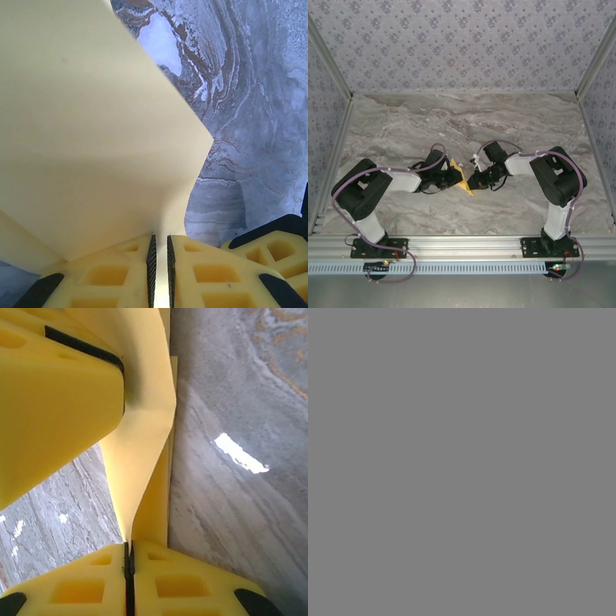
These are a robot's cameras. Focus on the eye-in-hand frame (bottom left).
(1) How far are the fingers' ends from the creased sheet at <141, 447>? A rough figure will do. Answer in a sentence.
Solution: The gap between the jaw tips and the creased sheet at <141, 447> is about 0.04 m.
